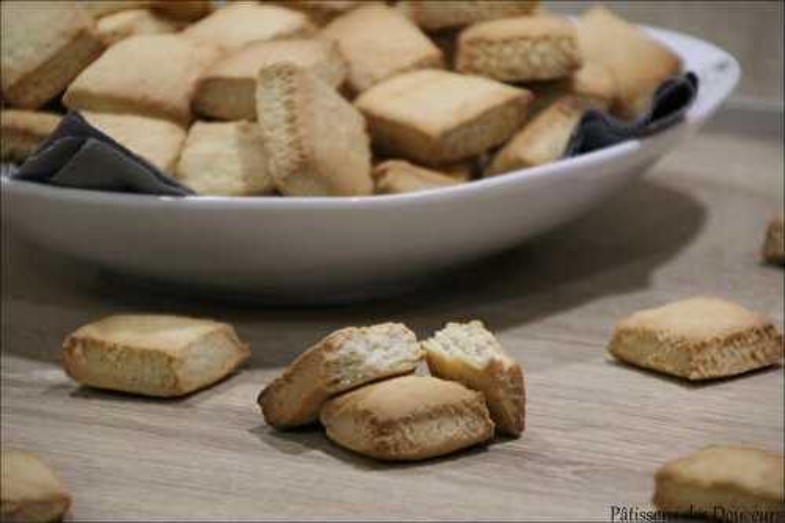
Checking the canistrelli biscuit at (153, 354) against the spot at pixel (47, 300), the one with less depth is the canistrelli biscuit at (153, 354).
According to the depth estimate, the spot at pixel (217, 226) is 26 in from the camera.
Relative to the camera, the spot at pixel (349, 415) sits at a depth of 22 in.
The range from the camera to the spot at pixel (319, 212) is 25 in.
